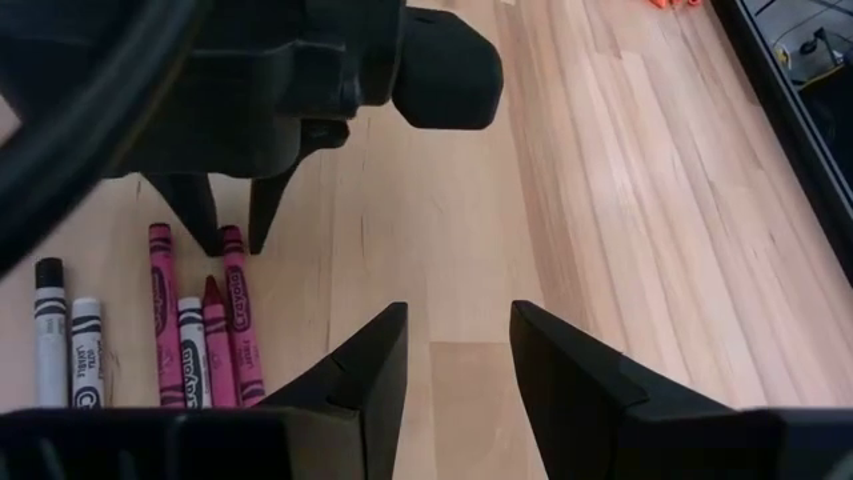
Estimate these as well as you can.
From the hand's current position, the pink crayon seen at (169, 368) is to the left.
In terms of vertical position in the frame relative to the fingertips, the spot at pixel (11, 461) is further down.
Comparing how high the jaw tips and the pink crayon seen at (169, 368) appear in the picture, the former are higher.
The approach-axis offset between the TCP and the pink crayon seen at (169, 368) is 3.6 centimetres.
